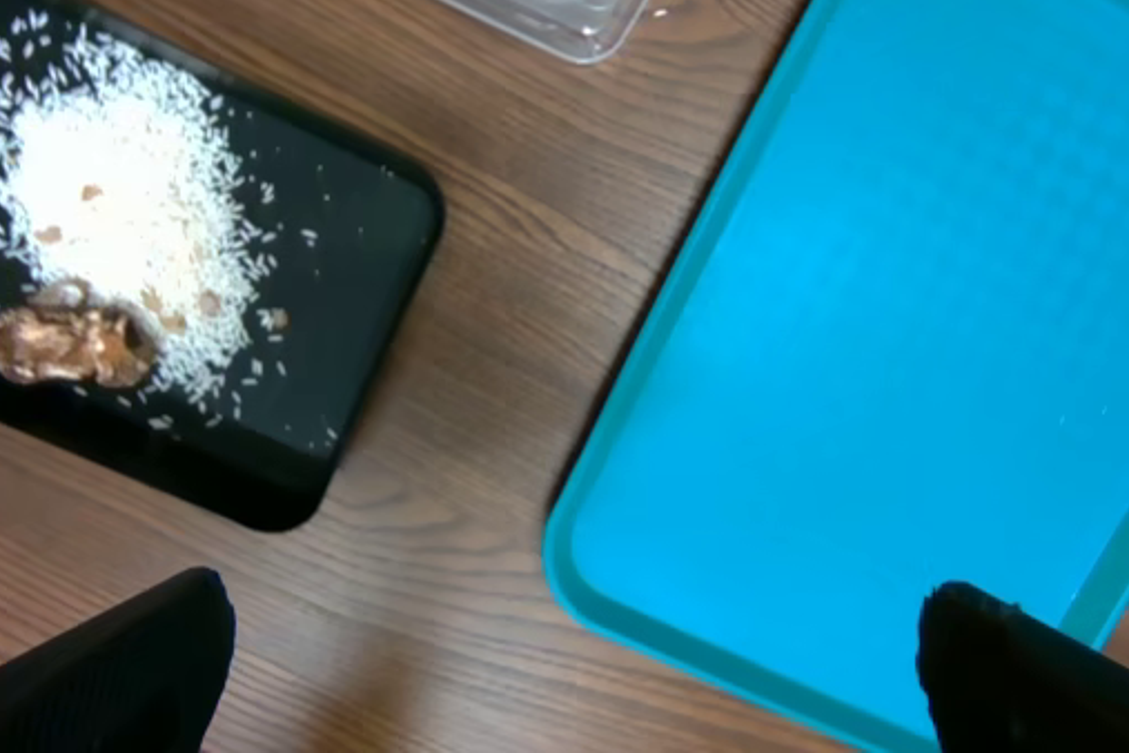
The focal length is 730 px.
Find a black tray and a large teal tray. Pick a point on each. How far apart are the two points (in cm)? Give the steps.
Black tray: at (248, 466), depth ≈ 37.0 cm
Large teal tray: at (960, 344), depth ≈ 37.8 cm
Difference in the image plane ≈ 37.6 cm
Depth difference = 37.8 − 37.0 = 0.8 cm
Straight-line distance = √(difference in the image plane² + depth difference²) = √(37.6² + 0.8²) = 37.6 cm
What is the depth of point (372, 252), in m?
0.36
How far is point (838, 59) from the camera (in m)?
0.35
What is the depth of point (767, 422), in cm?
37.9
